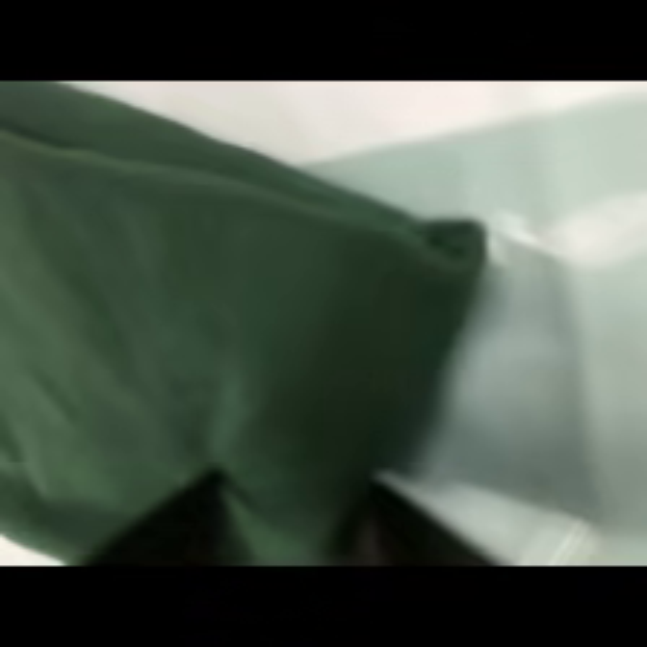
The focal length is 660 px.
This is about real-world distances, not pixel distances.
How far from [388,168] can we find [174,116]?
65 millimetres

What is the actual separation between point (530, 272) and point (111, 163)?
0.119m

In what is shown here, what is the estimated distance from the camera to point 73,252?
201 millimetres

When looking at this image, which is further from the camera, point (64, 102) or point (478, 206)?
point (64, 102)

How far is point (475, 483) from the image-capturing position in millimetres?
167

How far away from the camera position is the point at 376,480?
0.180 m

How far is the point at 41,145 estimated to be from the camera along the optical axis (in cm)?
20.1

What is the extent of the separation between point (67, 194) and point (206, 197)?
0.165 feet

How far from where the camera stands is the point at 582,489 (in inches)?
5.88

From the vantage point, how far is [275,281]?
0.169 m

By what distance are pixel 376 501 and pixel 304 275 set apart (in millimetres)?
59

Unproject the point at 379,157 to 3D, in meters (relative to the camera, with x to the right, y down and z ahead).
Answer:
(0.022, -0.044, 0.145)

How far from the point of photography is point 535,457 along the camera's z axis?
0.153 meters

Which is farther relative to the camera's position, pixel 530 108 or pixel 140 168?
pixel 140 168

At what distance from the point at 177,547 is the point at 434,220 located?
89 millimetres

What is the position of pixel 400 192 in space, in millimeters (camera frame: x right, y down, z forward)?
(26, -37, 146)

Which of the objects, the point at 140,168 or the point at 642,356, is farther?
the point at 140,168

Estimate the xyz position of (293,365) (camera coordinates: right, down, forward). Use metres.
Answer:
(0.003, 0.002, 0.173)

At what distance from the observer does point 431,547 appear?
13.8 cm

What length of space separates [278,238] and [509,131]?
0.060 m

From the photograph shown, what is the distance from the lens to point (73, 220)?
0.198m
